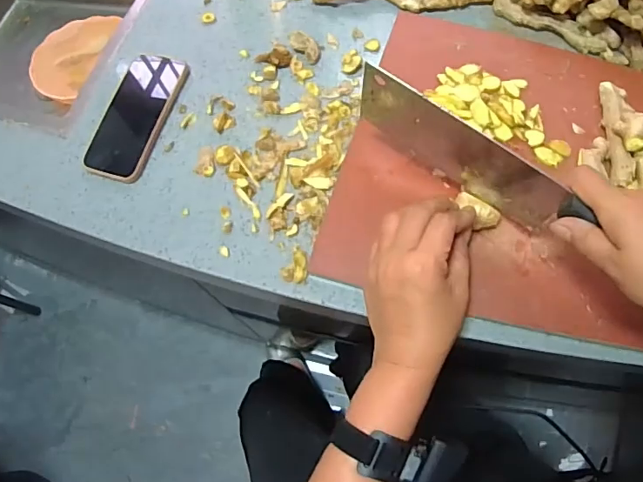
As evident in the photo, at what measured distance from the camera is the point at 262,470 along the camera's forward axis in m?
0.638

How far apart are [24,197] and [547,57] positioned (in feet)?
1.924

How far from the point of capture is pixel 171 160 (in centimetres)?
51.5

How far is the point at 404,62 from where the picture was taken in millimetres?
520

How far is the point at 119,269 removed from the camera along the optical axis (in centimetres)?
132.7

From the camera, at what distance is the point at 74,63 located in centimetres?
82.5

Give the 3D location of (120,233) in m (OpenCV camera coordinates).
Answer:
(-0.197, -0.003, 0.496)

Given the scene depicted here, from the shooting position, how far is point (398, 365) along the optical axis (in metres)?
0.393

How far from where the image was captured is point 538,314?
1.370 feet

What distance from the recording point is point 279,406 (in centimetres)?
67.8

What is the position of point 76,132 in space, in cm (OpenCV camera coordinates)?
(-27.4, -11.0, 54.0)

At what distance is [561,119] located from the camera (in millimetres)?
466

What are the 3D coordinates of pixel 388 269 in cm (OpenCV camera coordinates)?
(4.9, 2.1, 39.0)
